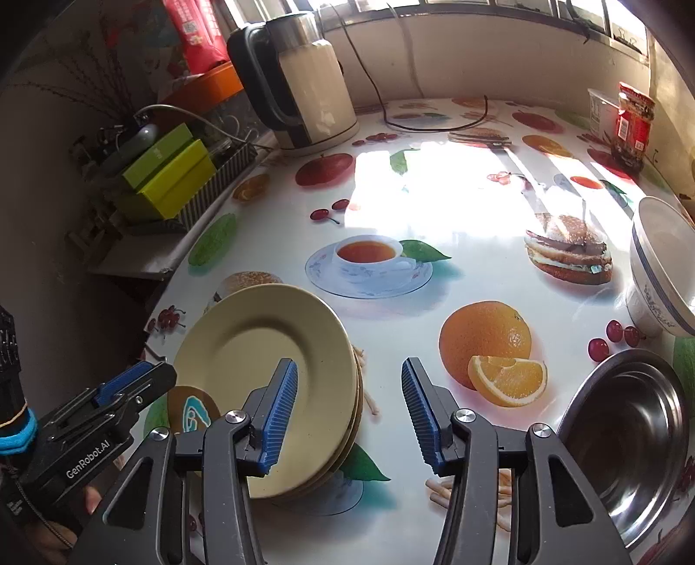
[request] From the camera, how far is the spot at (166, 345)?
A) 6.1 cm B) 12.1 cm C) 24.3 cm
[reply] C
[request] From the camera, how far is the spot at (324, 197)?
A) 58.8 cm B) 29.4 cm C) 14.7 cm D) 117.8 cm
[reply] B
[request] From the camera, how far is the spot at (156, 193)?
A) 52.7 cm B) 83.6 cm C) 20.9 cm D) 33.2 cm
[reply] D
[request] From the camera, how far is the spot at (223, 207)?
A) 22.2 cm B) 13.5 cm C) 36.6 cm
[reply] C
